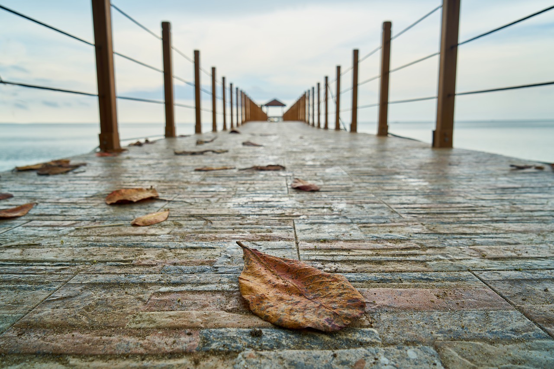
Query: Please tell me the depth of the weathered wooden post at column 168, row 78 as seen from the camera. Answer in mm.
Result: I'd estimate 3885 mm.
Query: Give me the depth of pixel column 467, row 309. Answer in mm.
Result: I'd say 930 mm.
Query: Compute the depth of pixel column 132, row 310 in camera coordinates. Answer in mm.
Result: The camera is 928 mm from pixel column 132, row 310.
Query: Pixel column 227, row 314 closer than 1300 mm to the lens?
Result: Yes.
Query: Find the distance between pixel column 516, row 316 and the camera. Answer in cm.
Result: I'd say 91 cm.
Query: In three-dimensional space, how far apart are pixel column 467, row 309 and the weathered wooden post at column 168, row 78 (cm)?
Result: Estimated: 349 cm.
